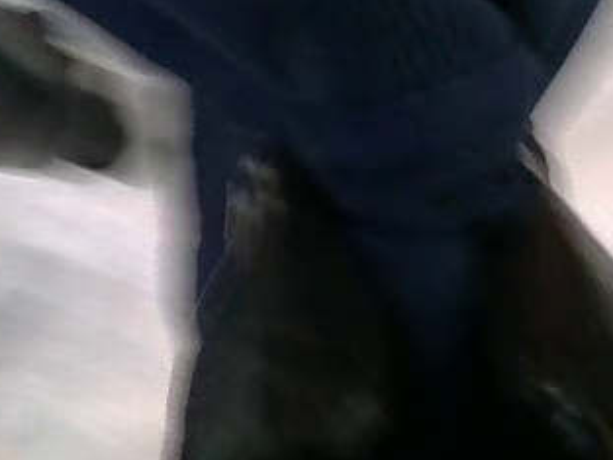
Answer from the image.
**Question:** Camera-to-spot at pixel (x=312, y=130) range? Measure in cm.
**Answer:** That's 6.8 centimeters.

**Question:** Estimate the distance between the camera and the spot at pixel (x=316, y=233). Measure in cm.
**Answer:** Its depth is about 6.7 centimeters.

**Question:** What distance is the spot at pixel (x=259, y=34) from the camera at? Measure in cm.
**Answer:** About 6.7 centimeters from the camera.

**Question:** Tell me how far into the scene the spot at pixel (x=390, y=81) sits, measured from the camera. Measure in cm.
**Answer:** About 6.2 centimeters.

